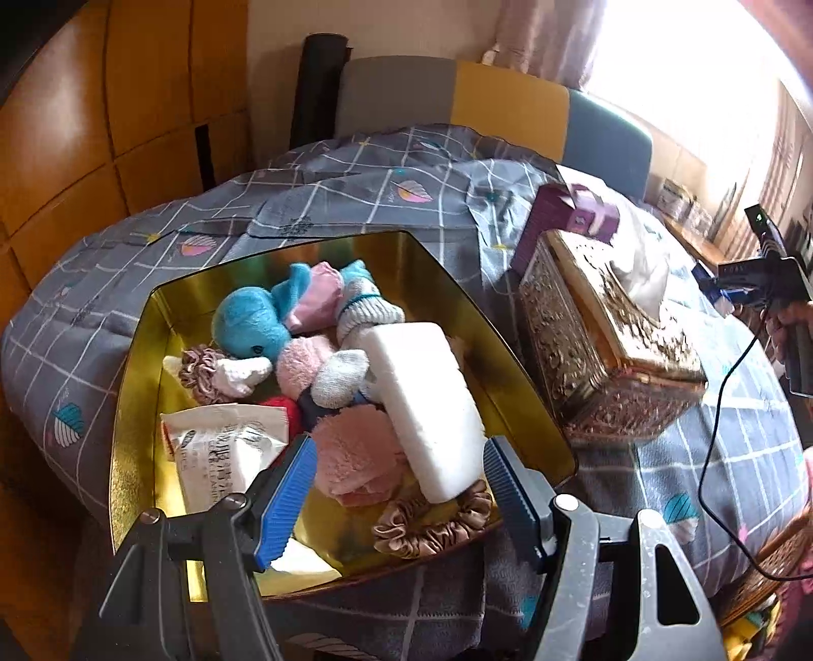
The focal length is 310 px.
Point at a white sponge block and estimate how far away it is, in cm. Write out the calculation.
Location: (427, 400)
Opposite edges: (393, 324), (466, 488)
Apparent size = √((466 - 393)² + (488 - 324)²) = 180 px
True size ≈ 9.5 cm
Depth = focal length × true size / apparent size = 310 × 9.5 / 180 = 16.4 cm
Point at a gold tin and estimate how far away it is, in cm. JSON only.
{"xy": [176, 318], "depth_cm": 26.3}
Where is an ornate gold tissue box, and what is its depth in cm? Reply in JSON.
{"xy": [619, 372], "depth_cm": 14.3}
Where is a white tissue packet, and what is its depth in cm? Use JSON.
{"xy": [221, 446], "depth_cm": 13.9}
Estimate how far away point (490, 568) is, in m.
0.151
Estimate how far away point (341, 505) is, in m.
0.179
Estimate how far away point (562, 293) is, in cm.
20.5
